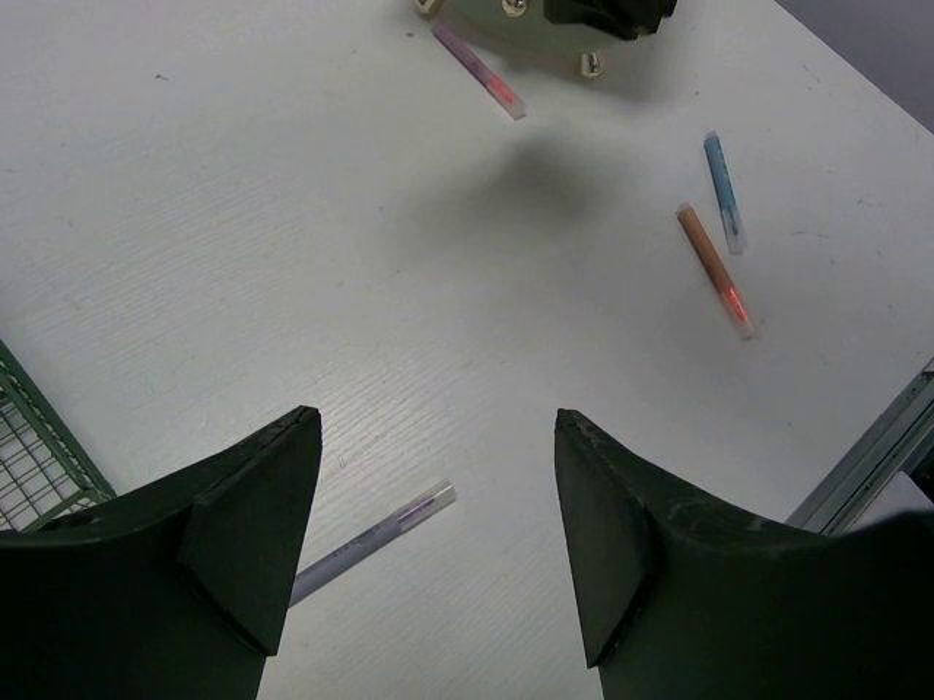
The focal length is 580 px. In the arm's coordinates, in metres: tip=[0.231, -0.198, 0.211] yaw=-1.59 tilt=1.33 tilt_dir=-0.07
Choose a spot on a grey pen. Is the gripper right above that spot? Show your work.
Grey pen: at (416, 511)
Going straight down, the gripper lands at: (382, 530)
Gap right in the image ≈ 0.019 m
Gap up in the image ≈ 0.012 m
Image right, in the arm's axes = (cos(yaw), sin(yaw)) = (cos(-1.59), sin(-1.59)) = (-0.019, -1.000)
Image up, in the arm's axes = (-sin(yaw), cos(yaw)) = (1.000, -0.019)
Move = gap right * image right + gap up * image up = 0.019 * (-0.019, -1.000) + 0.012 * (1.000, -0.019) = (0.012, -0.019) m
Goal = tip + move = (0.231, -0.198) + (0.012, -0.019) = (0.243, -0.217) m
Length of the move = sqrt(0.012^2 + (-0.019)^2) = 0.022 m
Lined up (within 0.02 m)? 0.022 >= 0.02, so no
